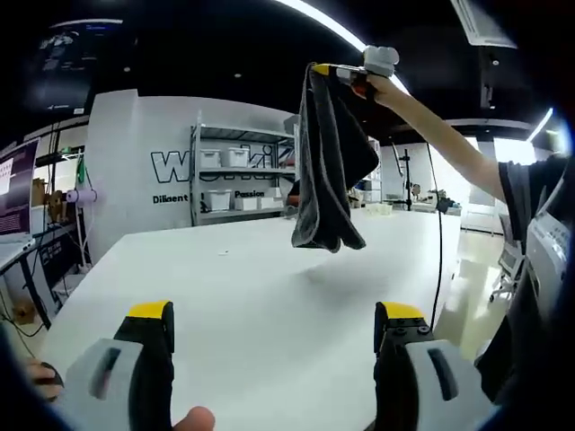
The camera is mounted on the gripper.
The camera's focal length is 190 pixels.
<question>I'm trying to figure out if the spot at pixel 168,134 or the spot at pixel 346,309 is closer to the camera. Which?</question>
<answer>the spot at pixel 346,309</answer>
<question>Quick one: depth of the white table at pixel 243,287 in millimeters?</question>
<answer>385 millimetres</answer>
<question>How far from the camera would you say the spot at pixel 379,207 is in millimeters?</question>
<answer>1488 millimetres</answer>
